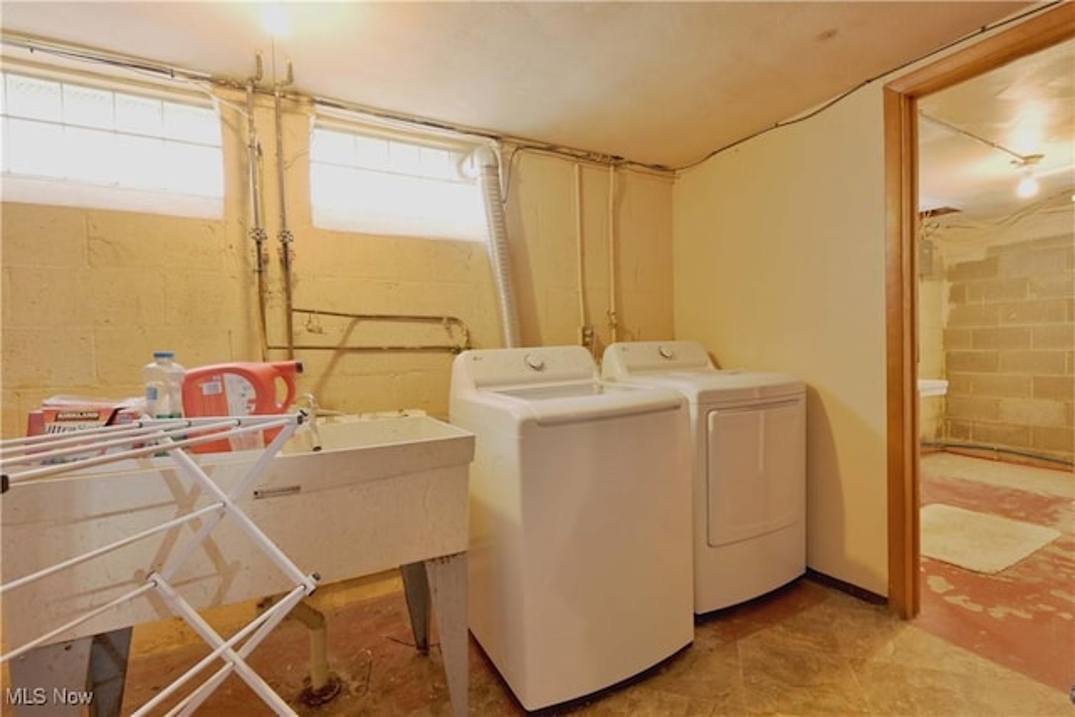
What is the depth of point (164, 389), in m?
1.143
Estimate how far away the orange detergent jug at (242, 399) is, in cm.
120.7
